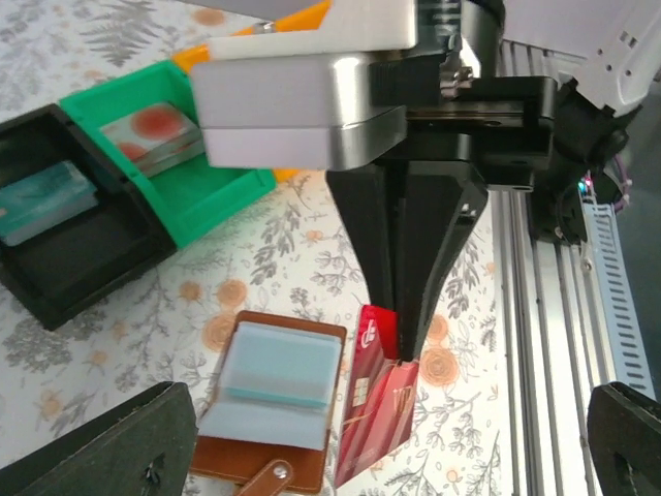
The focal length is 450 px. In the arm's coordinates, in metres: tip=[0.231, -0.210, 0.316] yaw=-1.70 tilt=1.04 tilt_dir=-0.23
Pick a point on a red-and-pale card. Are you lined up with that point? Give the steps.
Red-and-pale card: at (381, 386)
Going straight down, the gripper lands at: (361, 459)
Error right in the image ≈ 0.006 m
Error up in the image ≈ 0.024 m
Image right, in the arm's axes = (cos(yaw), sin(yaw)) = (cos(-1.70), sin(-1.70)) = (-0.129, -0.992)
Image up, in the arm's axes = (-sin(yaw), cos(yaw)) = (0.992, -0.129)
Move = error right * image right + error up * image up = 0.006 * (-0.129, -0.992) + 0.024 * (0.992, -0.129) = (0.023, -0.009) m
New position = tip + move = (0.231, -0.210) + (0.023, -0.009) = (0.254, -0.219) m
Length of the move = sqrt(0.023^2 + (-0.009)^2) = 0.025 m
Lined up (within 0.02 m)? 0.025 >= 0.02, so no
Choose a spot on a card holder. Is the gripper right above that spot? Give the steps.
Card holder: at (245, 462)
Going straight down, the gripper lands at: (361, 459)
Error right in the image ≈ -0.065 m
Error up in the image ≈ 0.025 m
Image right, in the arm's axes = (cos(yaw), sin(yaw)) = (cos(-1.70), sin(-1.70)) = (-0.129, -0.992)
Image up, in the arm's axes = (-sin(yaw), cos(yaw)) = (0.992, -0.129)
Move = error right * image right + error up * image up = -0.065 * (-0.129, -0.992) + 0.025 * (0.992, -0.129) = (0.033, 0.061) m
New position = tip + move = (0.231, -0.210) + (0.033, 0.061) = (0.264, -0.149) m
Length of the move = sqrt(0.033^2 + 0.061^2) = 0.069 m
Lined up (within 0.02 m)? 0.069 >= 0.02, so no
